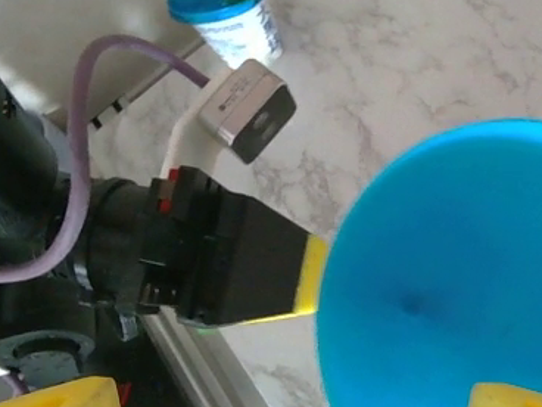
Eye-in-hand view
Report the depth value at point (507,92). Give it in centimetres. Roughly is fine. The camera is 48 centimetres from point (507,92).
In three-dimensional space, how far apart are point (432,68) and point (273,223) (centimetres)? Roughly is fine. Around 32 centimetres, point to point.
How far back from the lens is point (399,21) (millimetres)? 554 millimetres.
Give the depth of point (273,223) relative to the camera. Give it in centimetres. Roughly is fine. 26 centimetres or so.
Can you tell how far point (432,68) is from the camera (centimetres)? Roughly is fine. Maybe 52 centimetres.
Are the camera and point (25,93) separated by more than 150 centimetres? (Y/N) N
